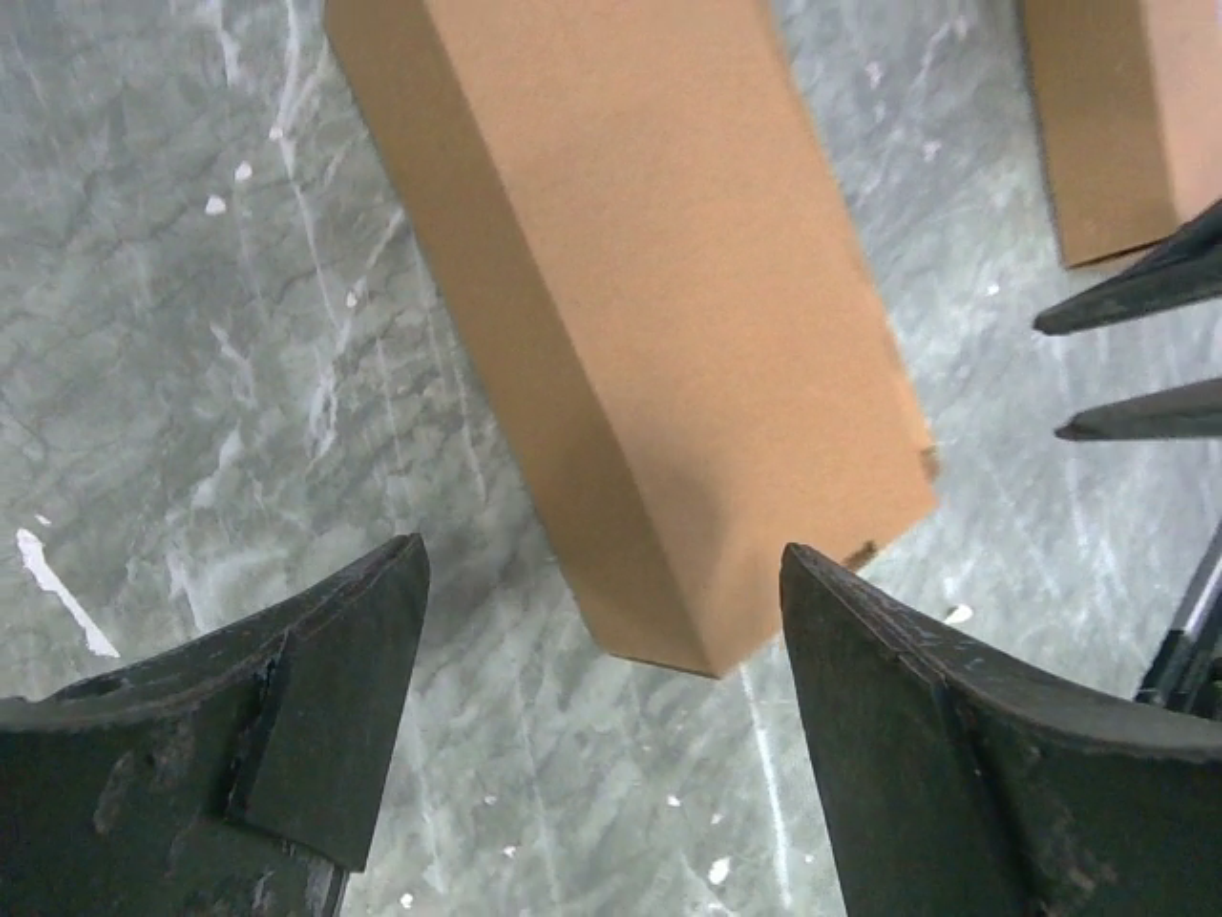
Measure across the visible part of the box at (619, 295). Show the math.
Real size ≈ 10.7 cm
Edges: (474, 359), (841, 198)
Apparent size = √((841 − 474)² + (359 − 198)²) = 401 px
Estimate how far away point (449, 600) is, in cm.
18.9
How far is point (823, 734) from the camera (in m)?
0.111
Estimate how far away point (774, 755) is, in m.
0.240
